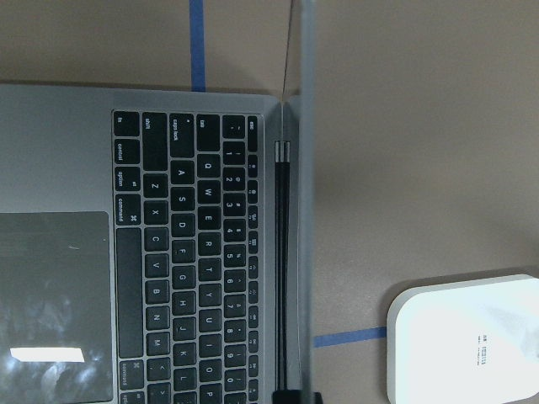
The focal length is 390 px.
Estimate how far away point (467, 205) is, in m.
0.35
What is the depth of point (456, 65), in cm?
33.2
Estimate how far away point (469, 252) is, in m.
0.35
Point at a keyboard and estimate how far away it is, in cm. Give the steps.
Pixel: (188, 220)
Opposite edges: (115, 257), (261, 257)
Size in the image = 261 - 115 = 146 px
Real size ~ 10.6 cm
Distance from the camera = focal length * real size / size in the image = 390 * 10.6 / 146 = 28.3 cm
